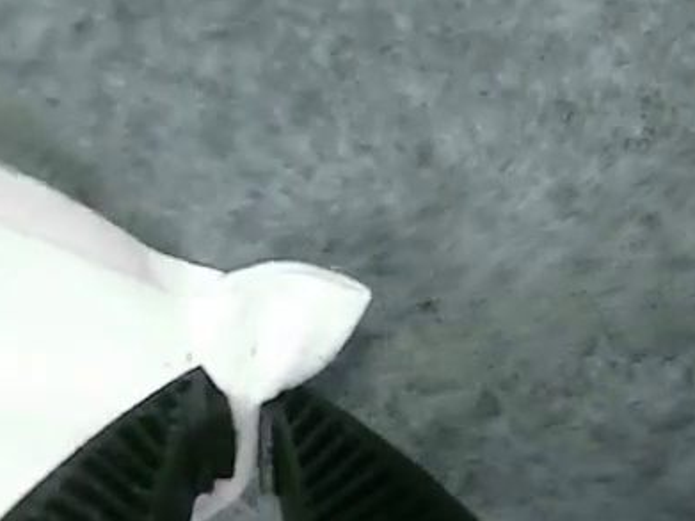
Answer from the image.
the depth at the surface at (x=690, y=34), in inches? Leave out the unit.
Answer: 5.4
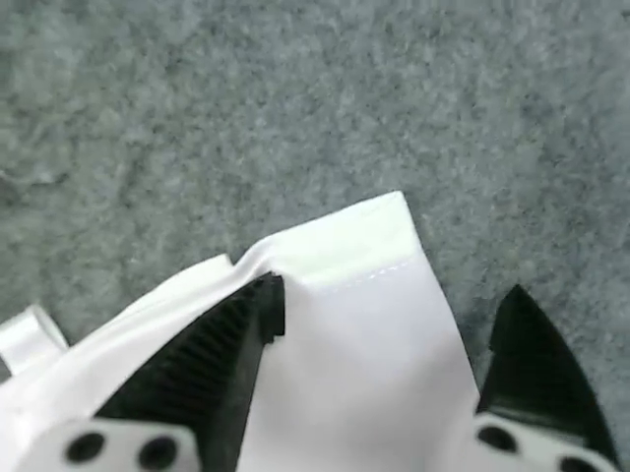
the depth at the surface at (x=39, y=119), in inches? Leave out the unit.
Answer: 4.3
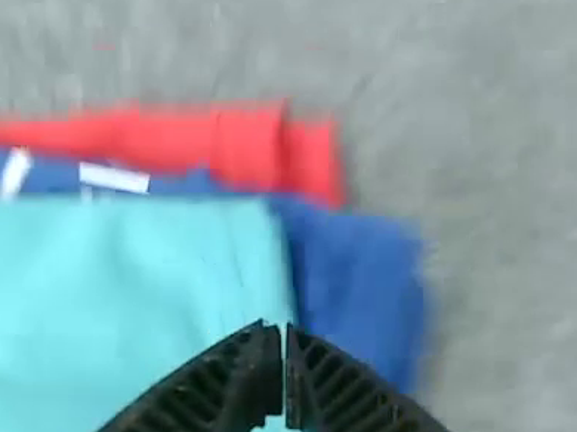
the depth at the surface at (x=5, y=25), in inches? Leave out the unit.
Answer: 9.6
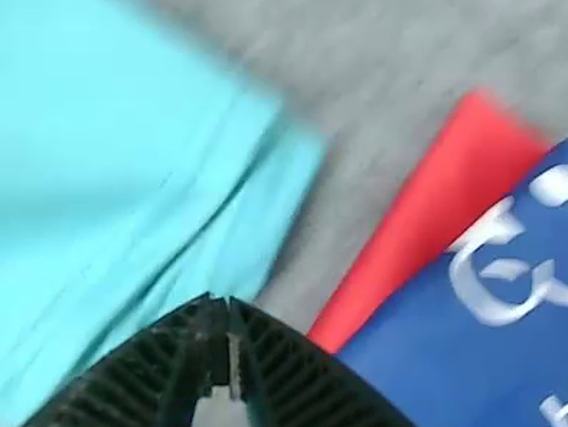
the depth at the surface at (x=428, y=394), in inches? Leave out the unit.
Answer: 8.1
